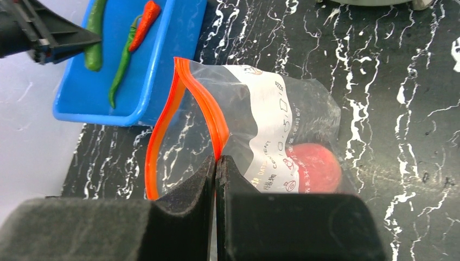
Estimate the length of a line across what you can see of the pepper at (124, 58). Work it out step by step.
Physical size ≈ 26.4 cm
Edge pixels: (110, 103), (139, 15)
Apparent size = √((139 - 110)² + (103 - 15)²) = 93 px
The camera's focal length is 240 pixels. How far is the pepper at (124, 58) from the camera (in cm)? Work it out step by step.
Distance from the camera = focal length · physical size / apparent size = 240 · 26.4 / 93 = 68.1 cm
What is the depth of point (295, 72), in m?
0.41
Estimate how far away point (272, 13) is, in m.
0.47
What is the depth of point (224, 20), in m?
0.52
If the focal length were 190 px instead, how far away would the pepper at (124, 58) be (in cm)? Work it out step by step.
Distance from the camera = focal length · physical size / apparent size = 190 · 26.4 / 93 = 53.9 cm
